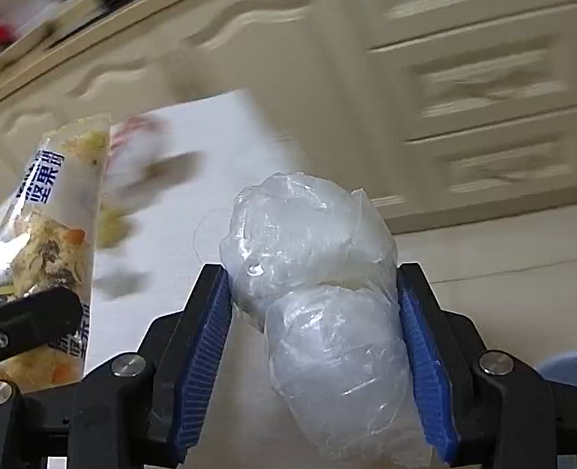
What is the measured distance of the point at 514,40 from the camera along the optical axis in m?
0.692

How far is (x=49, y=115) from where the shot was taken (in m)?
1.119

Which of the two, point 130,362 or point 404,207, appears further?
point 404,207

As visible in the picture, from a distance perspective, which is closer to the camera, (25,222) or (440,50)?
(25,222)

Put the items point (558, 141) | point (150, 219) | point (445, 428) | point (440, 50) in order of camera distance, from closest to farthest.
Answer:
point (445, 428)
point (150, 219)
point (440, 50)
point (558, 141)

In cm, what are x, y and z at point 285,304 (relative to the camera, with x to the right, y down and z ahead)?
(-0.1, 1.5, 10.0)

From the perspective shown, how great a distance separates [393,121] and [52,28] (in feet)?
4.693

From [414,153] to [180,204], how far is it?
707mm

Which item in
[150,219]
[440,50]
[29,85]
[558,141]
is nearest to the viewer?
[150,219]

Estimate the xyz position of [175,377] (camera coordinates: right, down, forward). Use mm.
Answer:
(-19, 25, 76)

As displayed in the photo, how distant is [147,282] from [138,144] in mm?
137

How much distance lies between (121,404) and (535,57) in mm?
859

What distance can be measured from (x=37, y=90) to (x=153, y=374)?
1237 millimetres

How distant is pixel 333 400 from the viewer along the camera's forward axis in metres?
0.094

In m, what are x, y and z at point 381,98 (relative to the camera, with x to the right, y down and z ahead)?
(0.179, -0.261, 0.856)

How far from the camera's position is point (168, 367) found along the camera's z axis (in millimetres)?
79

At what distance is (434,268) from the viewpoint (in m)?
1.061

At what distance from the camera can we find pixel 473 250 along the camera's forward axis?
104.1 centimetres

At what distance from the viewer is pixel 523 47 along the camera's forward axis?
0.696 meters

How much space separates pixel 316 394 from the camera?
94 millimetres

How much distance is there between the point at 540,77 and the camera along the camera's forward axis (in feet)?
2.401

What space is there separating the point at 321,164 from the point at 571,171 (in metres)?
0.569

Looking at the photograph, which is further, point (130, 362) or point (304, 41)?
point (304, 41)
